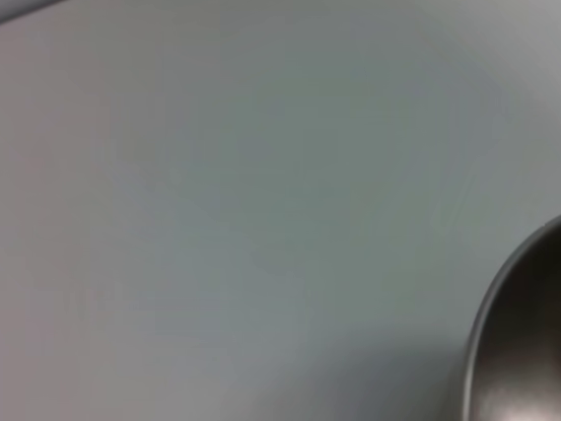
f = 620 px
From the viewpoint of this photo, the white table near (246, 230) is 28.5 centimetres away.
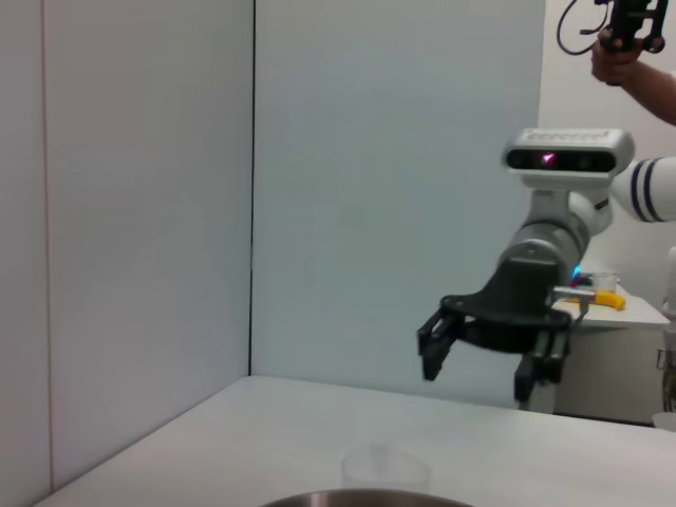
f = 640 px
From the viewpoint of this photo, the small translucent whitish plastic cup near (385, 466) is 64.3 centimetres away.
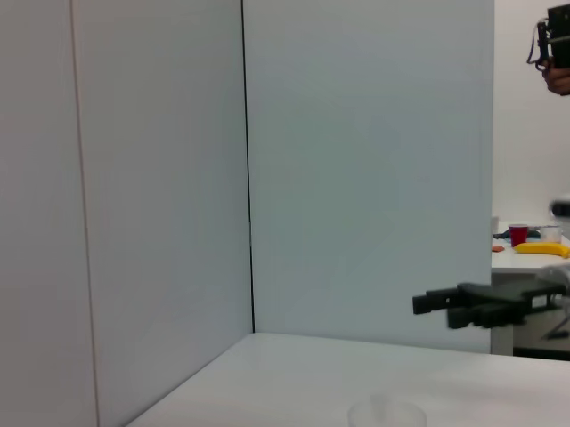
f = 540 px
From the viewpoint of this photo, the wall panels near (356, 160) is 86.6 centimetres away.
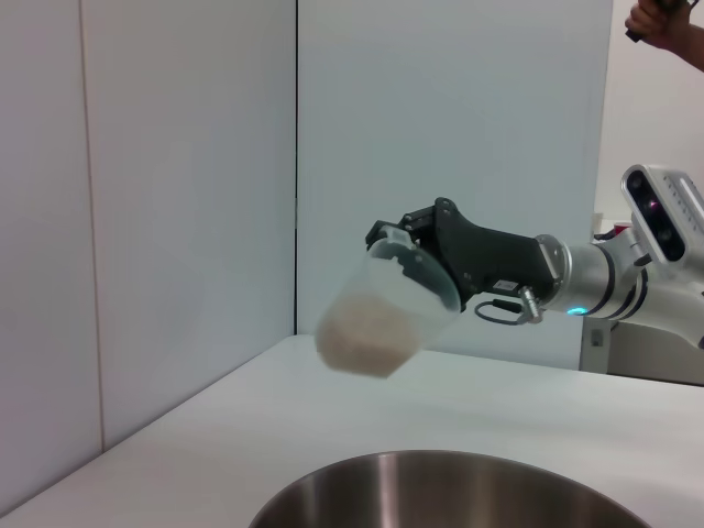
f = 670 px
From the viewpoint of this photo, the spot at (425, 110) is 85.4 centimetres away.
